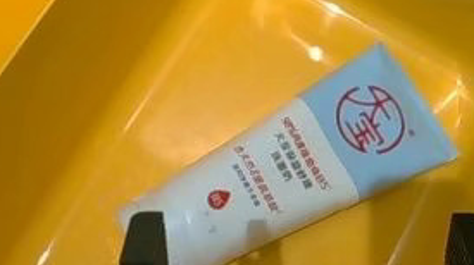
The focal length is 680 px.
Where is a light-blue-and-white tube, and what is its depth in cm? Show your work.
Position in the image: (357, 133)
Edges: (252, 128), (310, 222)
Size in the image = sqrt((310 - 252)**2 + (222 - 128)**2) = 110 px
Physical size ~ 5.6 cm
Distance = focal length * physical size / size in the image = 680 * 5.6 / 110 = 34.6 cm
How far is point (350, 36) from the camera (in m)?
0.39
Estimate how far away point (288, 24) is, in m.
0.39
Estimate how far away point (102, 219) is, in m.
0.36
